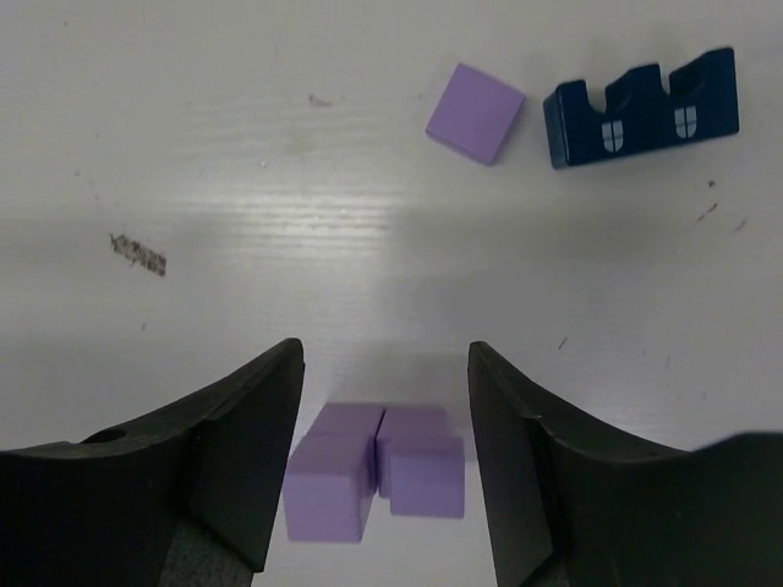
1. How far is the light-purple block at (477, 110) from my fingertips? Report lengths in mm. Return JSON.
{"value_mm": 104}
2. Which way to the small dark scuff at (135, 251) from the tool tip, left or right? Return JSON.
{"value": "left"}
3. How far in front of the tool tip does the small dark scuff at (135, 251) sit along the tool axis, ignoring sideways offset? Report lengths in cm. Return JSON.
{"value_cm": 8.1}
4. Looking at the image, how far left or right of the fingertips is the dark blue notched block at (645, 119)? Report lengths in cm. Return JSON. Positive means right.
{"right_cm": 9.1}
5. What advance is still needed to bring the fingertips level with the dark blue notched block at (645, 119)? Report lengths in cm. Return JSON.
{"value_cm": 7.3}
